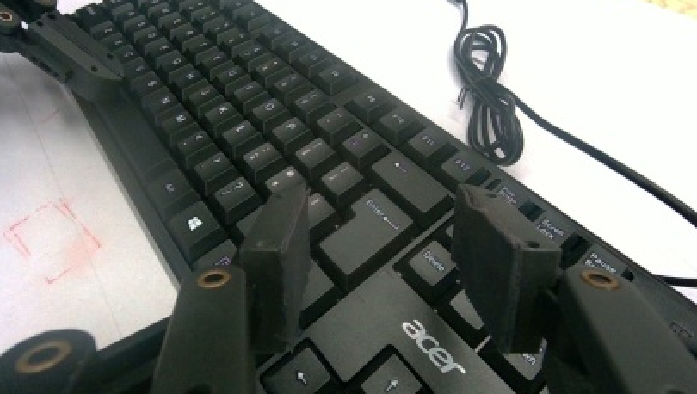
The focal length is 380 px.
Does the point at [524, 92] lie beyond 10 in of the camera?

No

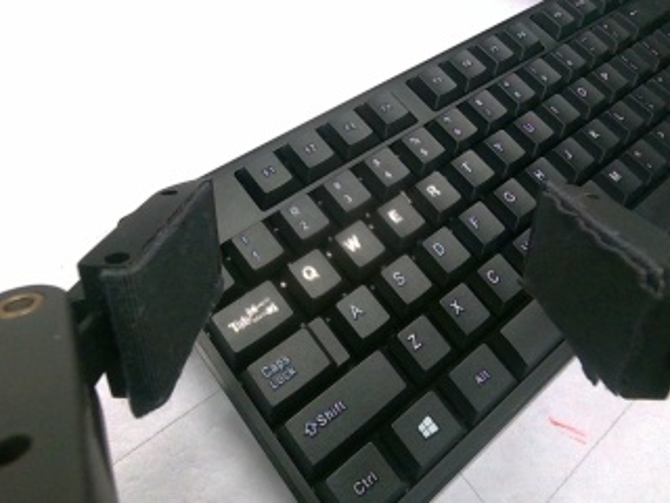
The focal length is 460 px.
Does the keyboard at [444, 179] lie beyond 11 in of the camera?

No

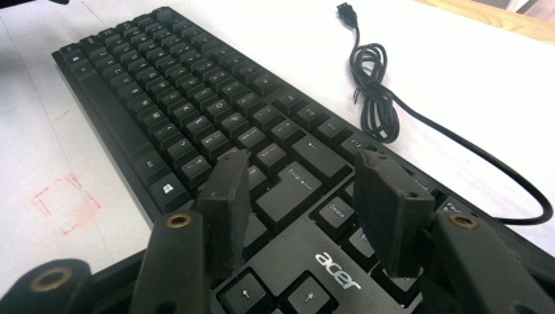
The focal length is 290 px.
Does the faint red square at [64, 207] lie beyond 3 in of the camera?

Yes

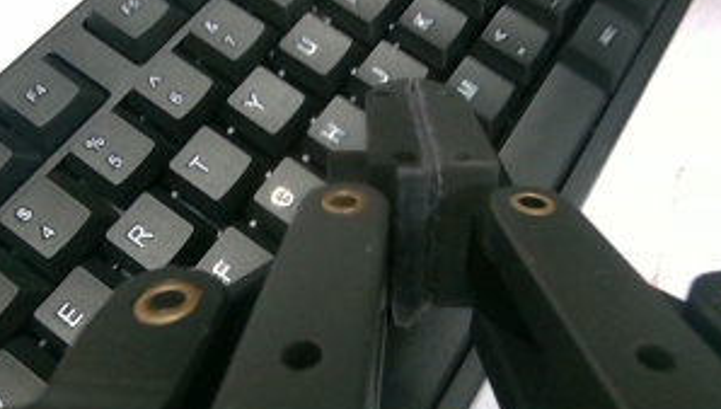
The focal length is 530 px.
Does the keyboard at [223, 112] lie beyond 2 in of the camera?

Yes

